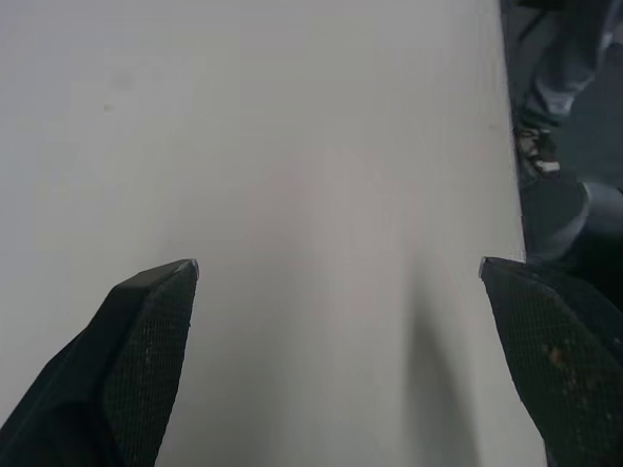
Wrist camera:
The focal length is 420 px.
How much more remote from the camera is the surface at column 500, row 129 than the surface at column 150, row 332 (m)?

Depth difference is 0.113 m.

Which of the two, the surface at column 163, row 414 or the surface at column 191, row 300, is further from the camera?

The surface at column 191, row 300, it's more distant.

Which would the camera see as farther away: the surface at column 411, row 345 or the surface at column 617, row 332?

My answer is the surface at column 411, row 345.

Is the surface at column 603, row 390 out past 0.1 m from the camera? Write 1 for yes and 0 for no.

0

